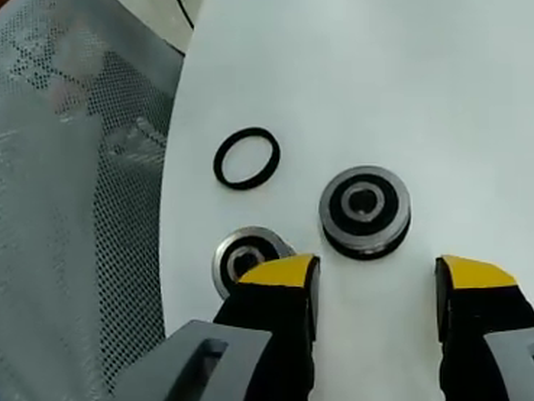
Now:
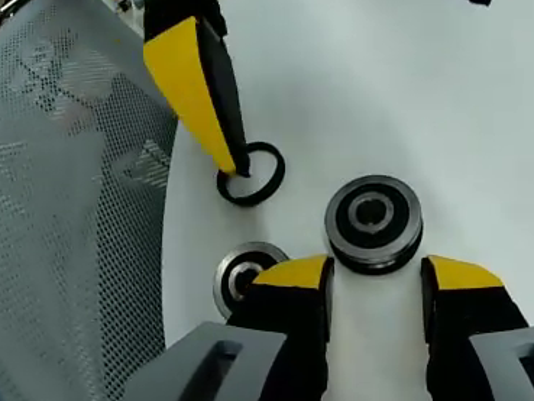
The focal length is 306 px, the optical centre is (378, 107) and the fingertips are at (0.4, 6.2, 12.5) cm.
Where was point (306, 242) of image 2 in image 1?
[301, 228]
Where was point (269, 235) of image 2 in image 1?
[266, 220]
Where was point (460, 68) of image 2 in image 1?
[453, 58]
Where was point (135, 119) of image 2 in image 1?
[126, 96]
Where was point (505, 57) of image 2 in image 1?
[498, 50]
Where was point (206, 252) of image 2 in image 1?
[203, 234]
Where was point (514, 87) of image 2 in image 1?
[505, 81]
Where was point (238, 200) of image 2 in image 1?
[234, 184]
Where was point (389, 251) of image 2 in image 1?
[380, 239]
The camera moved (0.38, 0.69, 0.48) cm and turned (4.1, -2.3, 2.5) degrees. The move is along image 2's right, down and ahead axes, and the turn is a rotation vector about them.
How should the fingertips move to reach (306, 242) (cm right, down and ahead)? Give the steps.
Match in image 1: (301, 228)
Lens distortion: too large to triangulate
Depth by eye ≈ 13.4 cm
Right of the camera ≈ -3.5 cm
Down from the camera ≈ 6.5 cm
From the fingertips = (right, down, depth) - fingertips = (-3.5, 6.5, 13.4) - (0.4, 6.2, 12.5) = (-3.9, 0.3, 0.9) cm
Between the fingers? maybe
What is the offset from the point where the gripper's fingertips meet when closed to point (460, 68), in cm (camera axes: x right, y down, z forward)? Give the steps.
Match in image 1: (453, 58)
Lens distortion: small
Corrected for the turn = (453, 58) rotated by (-4.1, 2.3, -2.5) degrees = (464, 76)
Shift in y = 76 - 68 = 8 px, too small to triangulate
Depth by eye ≈ 21.2 cm
Right of the camera ≈ 5.9 cm
Down from the camera ≈ -2.8 cm
From the fingertips = (right, down, depth) - fingertips = (5.9, -2.8, 21.2) - (0.4, 6.2, 12.5) = (5.5, -9.0, 8.7) cm
Between the fingers? no
